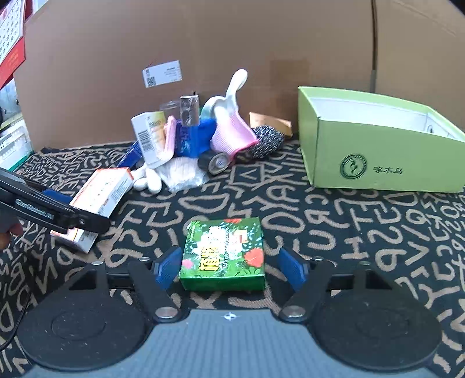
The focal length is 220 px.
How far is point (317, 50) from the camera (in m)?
0.291
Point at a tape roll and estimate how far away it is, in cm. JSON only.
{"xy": [216, 161], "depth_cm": 28.4}
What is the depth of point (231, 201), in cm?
24.1
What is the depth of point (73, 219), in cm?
14.2
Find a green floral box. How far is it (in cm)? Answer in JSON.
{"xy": [224, 251], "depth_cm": 13.3}
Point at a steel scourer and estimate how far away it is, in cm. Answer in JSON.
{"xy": [267, 141], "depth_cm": 30.8}
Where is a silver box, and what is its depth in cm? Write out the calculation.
Pixel: (189, 110)
Opposite edges: (179, 111), (199, 110)
Apparent span = sqrt((199 - 179)^2 + (111 - 110)^2) = 20 px
True span ≈ 2.5 cm
Distance from the camera = focal length * true span / apparent span = 220 * 2.5 / 20 = 27.5 cm
